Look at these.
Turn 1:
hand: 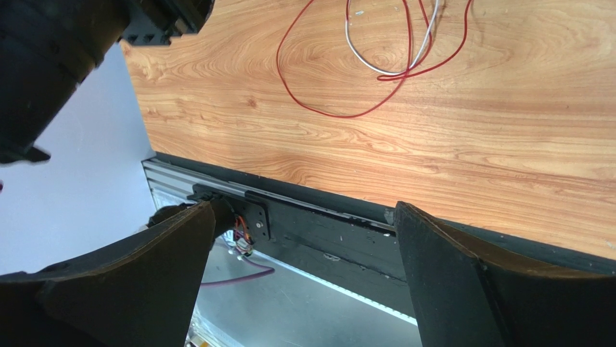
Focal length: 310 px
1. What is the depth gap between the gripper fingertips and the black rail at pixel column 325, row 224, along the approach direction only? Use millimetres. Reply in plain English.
Along where the gripper points, the separation between its tips and the black rail at pixel column 325, row 224 is 144 mm.
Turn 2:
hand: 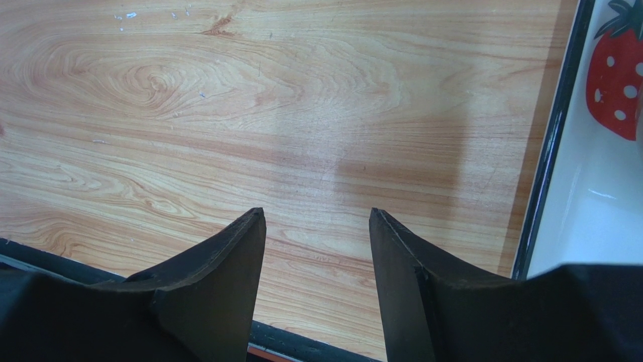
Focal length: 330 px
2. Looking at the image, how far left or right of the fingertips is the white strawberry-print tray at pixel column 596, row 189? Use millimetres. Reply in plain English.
The lateral move that lines the hand up with the white strawberry-print tray at pixel column 596, row 189 is 129 mm right.
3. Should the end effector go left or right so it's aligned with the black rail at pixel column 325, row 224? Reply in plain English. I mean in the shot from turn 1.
In the photo, the black rail at pixel column 325, row 224 is found to the right of the gripper.
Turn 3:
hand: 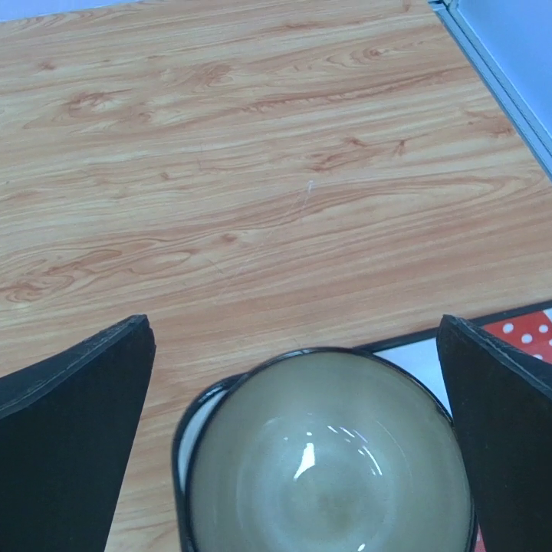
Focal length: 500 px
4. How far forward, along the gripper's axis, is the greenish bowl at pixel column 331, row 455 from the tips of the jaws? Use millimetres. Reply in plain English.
The forward offset of the greenish bowl at pixel column 331, row 455 from the gripper's fingertips along the tool axis is 11 mm.
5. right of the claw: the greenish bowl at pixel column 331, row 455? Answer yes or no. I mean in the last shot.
yes
